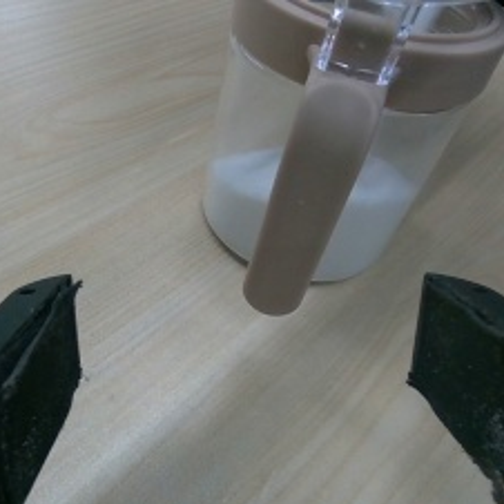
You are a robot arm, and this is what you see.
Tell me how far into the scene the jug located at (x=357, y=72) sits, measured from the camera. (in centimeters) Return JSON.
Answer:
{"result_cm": 10.6}
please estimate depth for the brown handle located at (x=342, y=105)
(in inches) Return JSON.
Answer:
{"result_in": 4.1}
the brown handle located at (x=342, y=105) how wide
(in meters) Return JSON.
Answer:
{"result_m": 0.017}
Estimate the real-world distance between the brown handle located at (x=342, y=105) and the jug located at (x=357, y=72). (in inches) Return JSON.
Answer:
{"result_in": 0.4}
